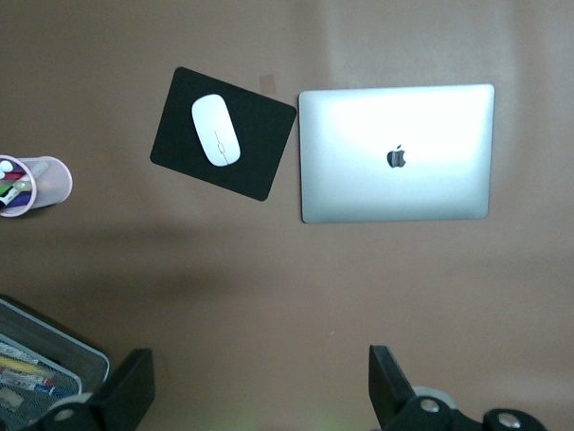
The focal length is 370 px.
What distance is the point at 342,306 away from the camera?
2.098 ft

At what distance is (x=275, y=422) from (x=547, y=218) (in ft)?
1.957

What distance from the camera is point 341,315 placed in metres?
0.643

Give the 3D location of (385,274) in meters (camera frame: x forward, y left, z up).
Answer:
(0.627, -0.167, -0.100)

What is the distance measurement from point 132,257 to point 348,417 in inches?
19.28

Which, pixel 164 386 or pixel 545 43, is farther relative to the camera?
pixel 164 386

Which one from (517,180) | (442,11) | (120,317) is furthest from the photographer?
(120,317)

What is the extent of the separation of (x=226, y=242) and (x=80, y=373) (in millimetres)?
350

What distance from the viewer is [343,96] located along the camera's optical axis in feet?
1.886

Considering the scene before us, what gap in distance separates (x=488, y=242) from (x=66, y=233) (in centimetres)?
72.3

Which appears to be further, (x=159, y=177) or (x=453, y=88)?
(x=159, y=177)

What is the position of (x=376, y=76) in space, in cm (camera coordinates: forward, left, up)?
(57.3, -14.0, 21.8)

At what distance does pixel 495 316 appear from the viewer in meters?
0.631

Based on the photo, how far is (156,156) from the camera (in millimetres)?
609

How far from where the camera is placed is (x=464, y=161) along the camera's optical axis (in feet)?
1.915

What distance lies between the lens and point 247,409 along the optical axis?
68.2cm

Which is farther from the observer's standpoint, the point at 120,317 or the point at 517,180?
the point at 120,317

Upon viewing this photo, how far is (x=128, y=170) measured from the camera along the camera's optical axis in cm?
61.5

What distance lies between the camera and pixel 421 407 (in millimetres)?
103

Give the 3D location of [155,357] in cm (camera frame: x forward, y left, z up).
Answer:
(67.2, 24.2, -26.2)

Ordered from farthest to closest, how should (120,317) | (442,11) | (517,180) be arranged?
1. (120,317)
2. (517,180)
3. (442,11)

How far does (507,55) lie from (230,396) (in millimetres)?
741

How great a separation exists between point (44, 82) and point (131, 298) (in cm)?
39.0
